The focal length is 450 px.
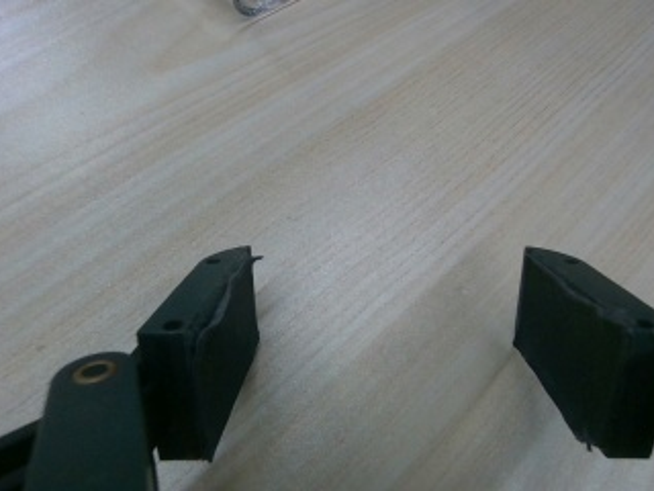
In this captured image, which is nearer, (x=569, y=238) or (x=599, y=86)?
(x=569, y=238)

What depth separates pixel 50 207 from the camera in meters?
0.125

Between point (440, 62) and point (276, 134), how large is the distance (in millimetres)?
67

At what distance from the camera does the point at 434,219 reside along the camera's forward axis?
0.128 meters

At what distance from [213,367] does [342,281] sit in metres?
0.054

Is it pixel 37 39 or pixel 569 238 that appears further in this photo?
pixel 37 39

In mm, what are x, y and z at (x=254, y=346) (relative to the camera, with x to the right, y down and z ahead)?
(-17, 24, 108)

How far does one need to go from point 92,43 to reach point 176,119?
0.045m

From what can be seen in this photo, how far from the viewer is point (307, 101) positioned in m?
0.147

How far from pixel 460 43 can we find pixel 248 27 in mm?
78

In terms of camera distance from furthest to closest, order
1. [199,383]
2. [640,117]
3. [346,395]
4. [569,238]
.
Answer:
[640,117]
[569,238]
[346,395]
[199,383]

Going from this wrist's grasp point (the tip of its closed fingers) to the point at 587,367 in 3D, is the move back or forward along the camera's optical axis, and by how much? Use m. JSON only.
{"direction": "back", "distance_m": 0.041}

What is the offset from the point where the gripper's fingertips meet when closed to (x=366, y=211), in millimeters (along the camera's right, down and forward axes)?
(-5, -17, 16)

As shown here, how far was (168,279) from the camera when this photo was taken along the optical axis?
0.117m

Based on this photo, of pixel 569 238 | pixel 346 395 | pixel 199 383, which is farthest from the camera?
pixel 569 238

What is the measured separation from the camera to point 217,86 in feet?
0.484

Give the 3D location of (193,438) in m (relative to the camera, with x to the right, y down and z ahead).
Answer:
(-0.020, 0.028, 0.066)

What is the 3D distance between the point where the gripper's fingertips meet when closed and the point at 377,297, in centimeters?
0.8

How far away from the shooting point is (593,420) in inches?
2.78

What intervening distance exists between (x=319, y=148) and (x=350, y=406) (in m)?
0.076

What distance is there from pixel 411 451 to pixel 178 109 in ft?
0.391

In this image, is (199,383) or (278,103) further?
(278,103)

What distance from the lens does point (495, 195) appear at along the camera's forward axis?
13.3cm

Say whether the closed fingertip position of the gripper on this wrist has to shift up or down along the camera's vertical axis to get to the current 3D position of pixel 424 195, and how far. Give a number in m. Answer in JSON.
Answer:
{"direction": "up", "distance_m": 0.023}

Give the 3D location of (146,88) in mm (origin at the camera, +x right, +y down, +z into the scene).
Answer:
(-58, -50, 146)

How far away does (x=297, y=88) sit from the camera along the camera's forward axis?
0.149 meters

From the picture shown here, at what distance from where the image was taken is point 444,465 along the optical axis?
99 millimetres
